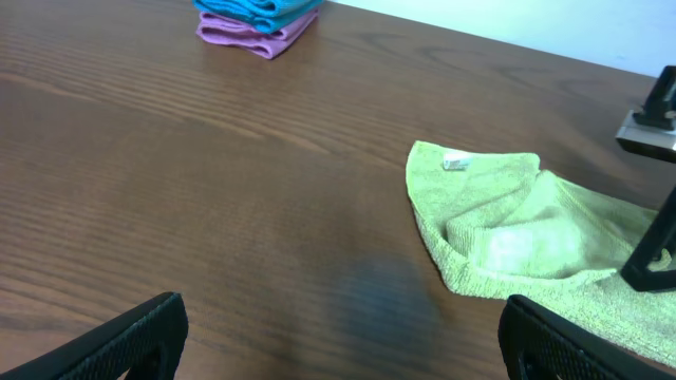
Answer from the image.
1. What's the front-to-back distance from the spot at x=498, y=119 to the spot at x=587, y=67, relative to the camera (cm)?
14.7 centimetres
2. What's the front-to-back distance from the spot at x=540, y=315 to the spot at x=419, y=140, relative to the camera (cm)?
27.3 centimetres
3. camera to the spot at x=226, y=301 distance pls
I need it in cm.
21.7 centimetres
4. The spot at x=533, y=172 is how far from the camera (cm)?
33.5 centimetres
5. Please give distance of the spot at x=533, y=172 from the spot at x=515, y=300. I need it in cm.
28.9 centimetres
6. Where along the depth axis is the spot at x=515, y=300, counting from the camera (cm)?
8.9 centimetres
